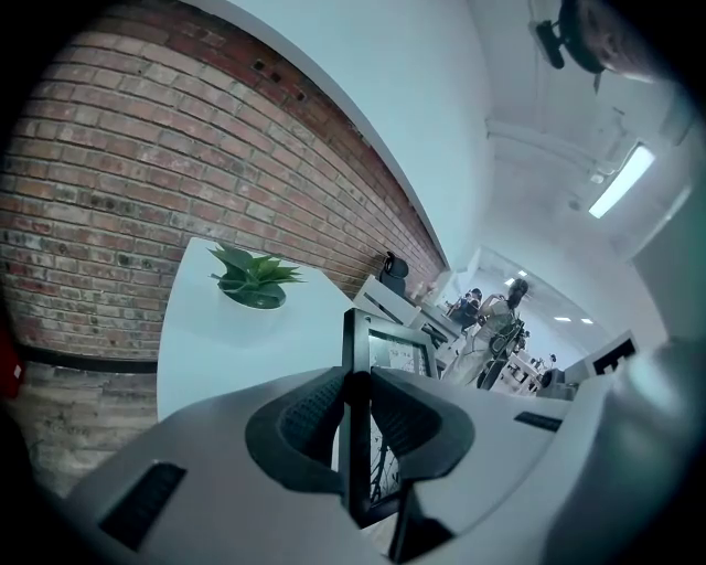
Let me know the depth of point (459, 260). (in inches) It's roughly 100.7 inches from the lens.
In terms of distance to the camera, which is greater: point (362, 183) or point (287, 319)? Point (362, 183) is further away.
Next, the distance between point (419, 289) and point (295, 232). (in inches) Somewhere around 56.4 inches.
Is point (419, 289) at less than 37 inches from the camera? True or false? false
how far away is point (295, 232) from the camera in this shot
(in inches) 28.1 inches, roughly.
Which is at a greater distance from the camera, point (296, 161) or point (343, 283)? The farther one is point (343, 283).
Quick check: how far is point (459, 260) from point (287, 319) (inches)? I get 116.2 inches.
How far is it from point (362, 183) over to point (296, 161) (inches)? I'd say 14.8 inches.
